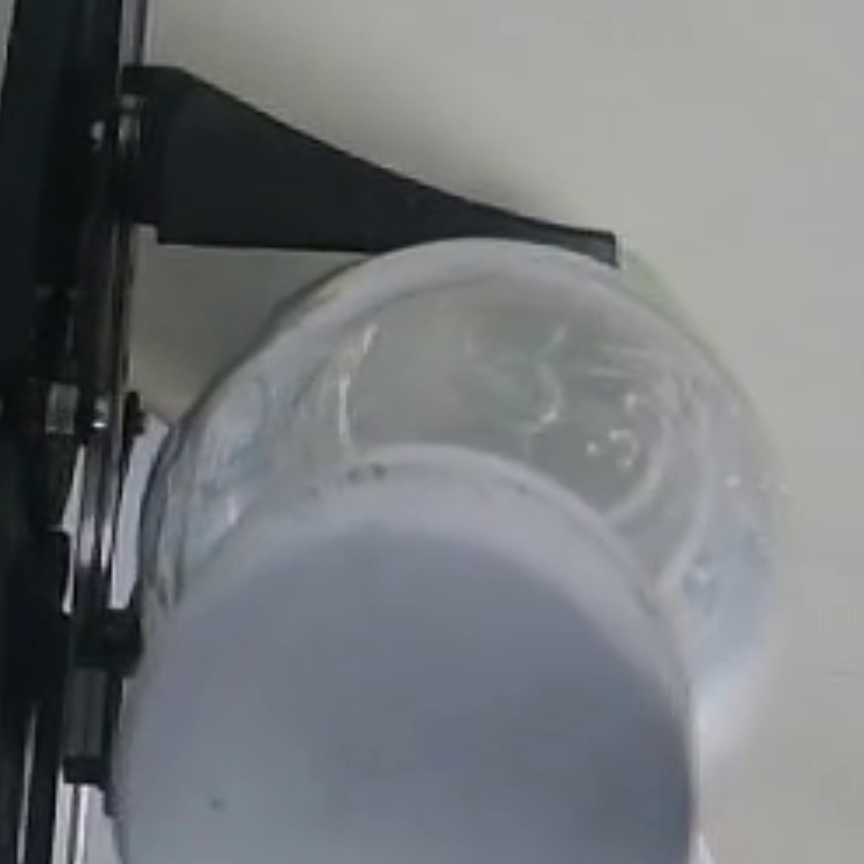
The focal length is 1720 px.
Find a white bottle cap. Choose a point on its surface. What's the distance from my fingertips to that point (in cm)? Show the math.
Where the fingertips would meet: pixel (434, 684), depth ≈ 12.0 cm
White bottle cap: pixel (404, 785), depth ≈ 11.3 cm
Ahead = object depth − fingertip depth = 11.3 − 12.0 = -0.7 cm
Right of the fingertips ≈ -0.2 cm
Down from the fingertips ≈ 0.5 cm
Distance = √(ahead² + right² + down²) = √((-0.7)² + (-0.2)² + 0.5²) = 0.9 cm
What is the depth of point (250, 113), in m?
0.247
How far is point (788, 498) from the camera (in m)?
0.342
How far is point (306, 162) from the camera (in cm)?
24.6
